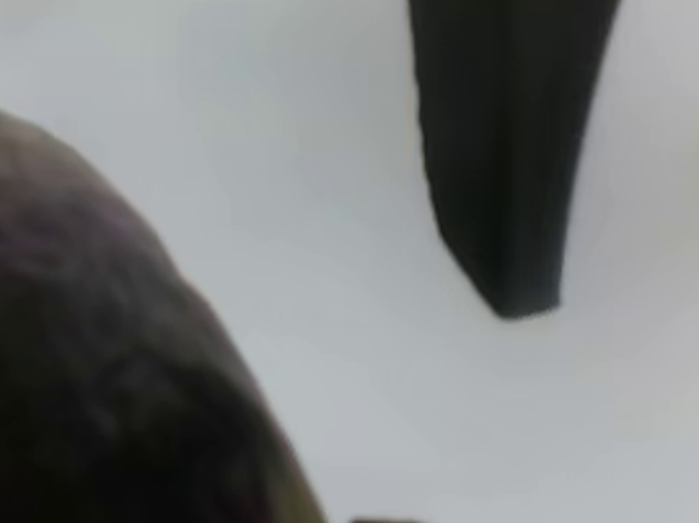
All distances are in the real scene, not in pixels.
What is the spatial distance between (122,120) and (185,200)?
1.08 inches

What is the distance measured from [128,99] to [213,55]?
0.97 inches

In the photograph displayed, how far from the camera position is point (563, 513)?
369mm

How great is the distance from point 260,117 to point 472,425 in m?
0.094

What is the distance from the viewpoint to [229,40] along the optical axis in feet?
1.334

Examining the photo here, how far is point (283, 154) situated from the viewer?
39.7cm

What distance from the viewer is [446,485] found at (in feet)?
1.222

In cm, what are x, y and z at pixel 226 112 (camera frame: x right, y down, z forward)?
(-3.1, -3.8, 40.1)

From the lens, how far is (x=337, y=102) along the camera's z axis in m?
0.400

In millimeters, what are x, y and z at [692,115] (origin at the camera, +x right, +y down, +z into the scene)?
(82, -35, 392)

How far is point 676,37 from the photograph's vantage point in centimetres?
39.7

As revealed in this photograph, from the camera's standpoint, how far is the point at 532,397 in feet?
1.236

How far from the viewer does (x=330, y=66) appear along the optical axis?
40.3 centimetres

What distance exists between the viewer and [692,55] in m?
0.396

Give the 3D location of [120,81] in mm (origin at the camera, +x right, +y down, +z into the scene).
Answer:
(-59, -46, 405)

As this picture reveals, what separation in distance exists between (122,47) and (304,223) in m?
0.068
